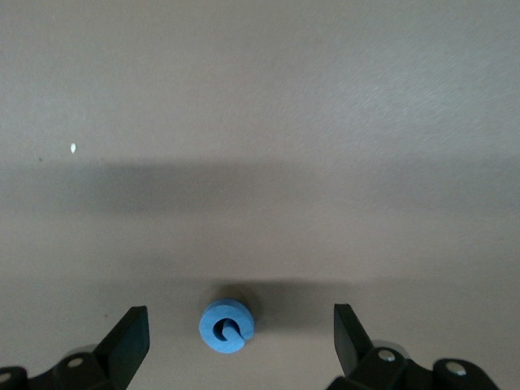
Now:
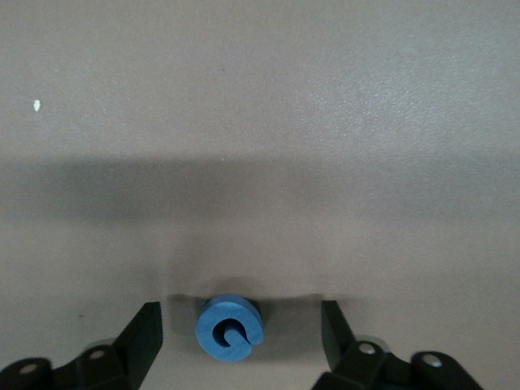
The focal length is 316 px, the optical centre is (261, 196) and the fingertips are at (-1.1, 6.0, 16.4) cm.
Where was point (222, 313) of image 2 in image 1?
[220, 313]
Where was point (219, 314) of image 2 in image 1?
[218, 314]
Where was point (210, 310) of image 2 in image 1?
[210, 311]
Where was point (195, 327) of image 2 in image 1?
[198, 323]
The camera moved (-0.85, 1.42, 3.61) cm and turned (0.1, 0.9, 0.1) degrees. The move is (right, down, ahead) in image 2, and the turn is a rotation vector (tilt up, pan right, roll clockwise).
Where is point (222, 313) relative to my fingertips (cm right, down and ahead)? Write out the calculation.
Match in image 1: (220, 313)
Lens distortion: small
Without the rotation = (220, 313) rotated by (-0.1, -0.9, -0.1) degrees = (215, 314)
Parallax in x = 215 − 222 = -7 px, too small to triangulate
Estimated depth ≈ 14.7 cm
Right of the camera = (x − centre x) × depth ÷ focal length = (222 − 261) × 14.7 ÷ 316 = -1.8 cm
Down from the camera = (y − centre y) × depth ÷ focal length = (313 − 196) × 14.7 ÷ 316 = 5.4 cm
From the fingertips = (right, down, depth) − fingertips = (-1.8, 5.4, 14.7) − (-1.1, 6.0, 16.4) = (-0.7, -0.6, -1.7) cm
Between the fingers? yes
